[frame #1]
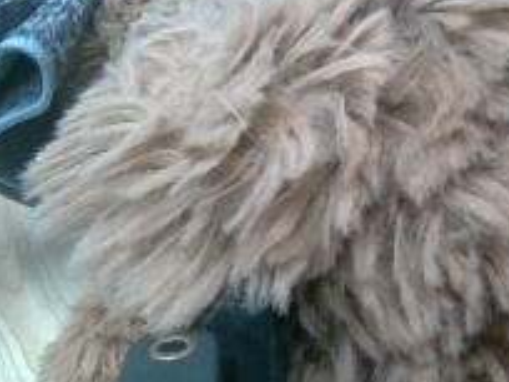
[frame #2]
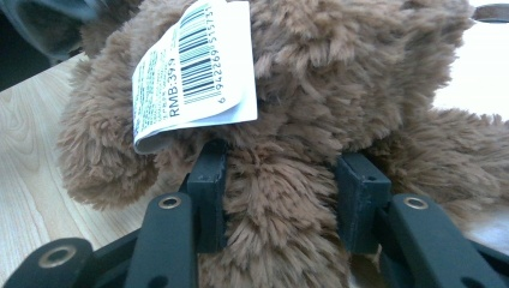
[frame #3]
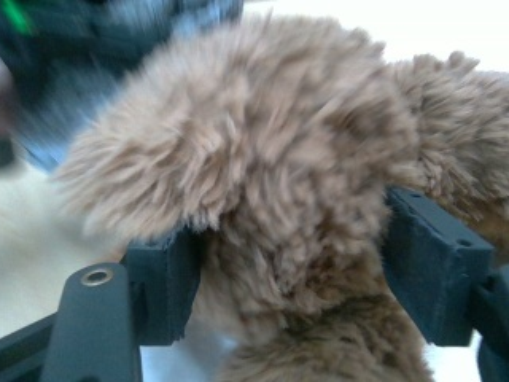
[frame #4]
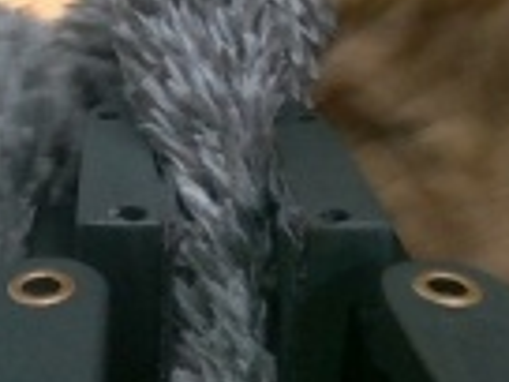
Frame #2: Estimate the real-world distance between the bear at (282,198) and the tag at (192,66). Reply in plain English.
Roughly 4.8cm in a straight line.

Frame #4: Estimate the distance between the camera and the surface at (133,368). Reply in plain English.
Maybe 8.3cm.

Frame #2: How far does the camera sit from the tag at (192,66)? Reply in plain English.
I'd say 7.9cm.

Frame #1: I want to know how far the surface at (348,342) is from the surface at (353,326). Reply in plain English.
Just about 0.3cm.

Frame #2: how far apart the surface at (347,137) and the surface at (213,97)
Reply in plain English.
Best guess: 4.4cm.

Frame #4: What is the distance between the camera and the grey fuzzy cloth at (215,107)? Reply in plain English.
It's about 9.7cm away.

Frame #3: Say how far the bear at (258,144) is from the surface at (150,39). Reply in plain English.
About 11.9cm.

